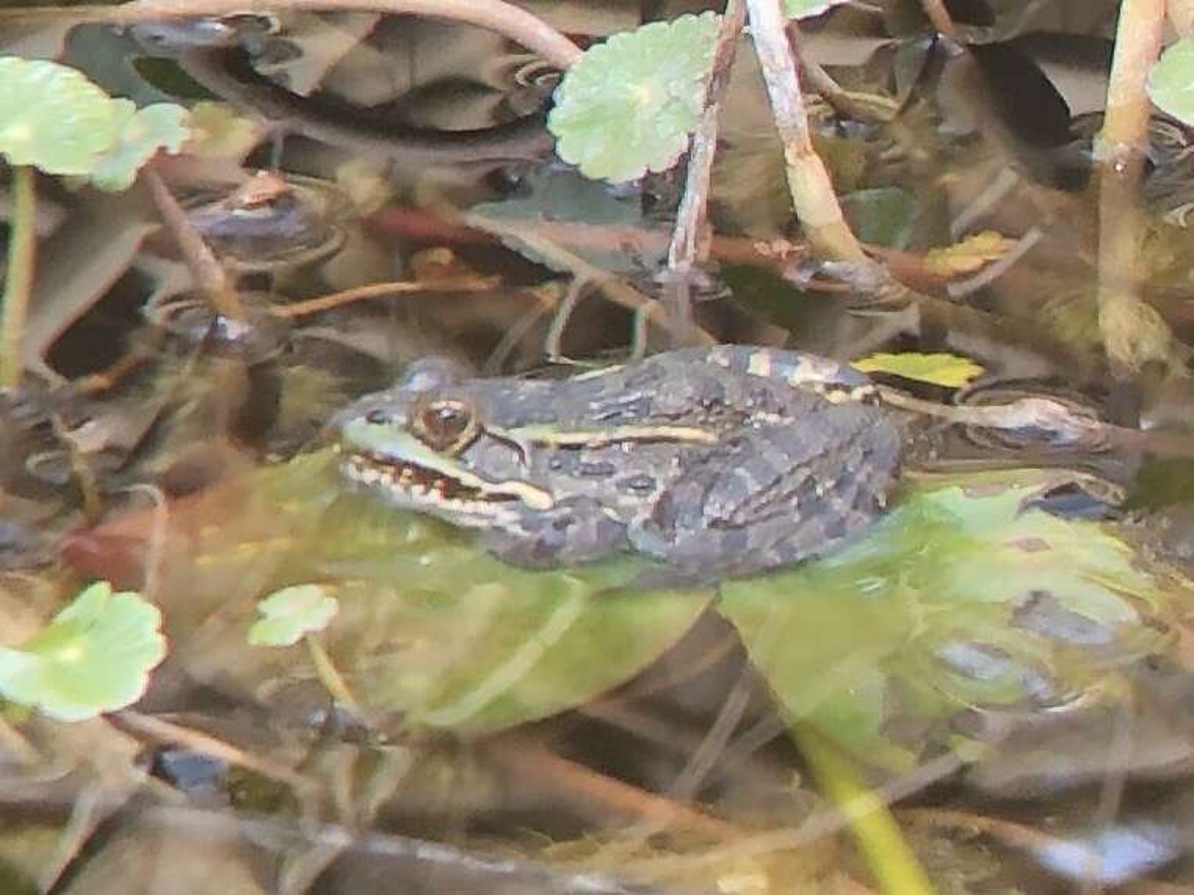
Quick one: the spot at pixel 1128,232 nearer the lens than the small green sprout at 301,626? nope
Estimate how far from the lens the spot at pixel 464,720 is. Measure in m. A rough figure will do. 0.30m
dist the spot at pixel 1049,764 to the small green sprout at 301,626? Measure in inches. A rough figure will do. 3in
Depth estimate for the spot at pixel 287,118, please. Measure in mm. 418mm
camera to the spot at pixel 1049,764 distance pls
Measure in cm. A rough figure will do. 30cm
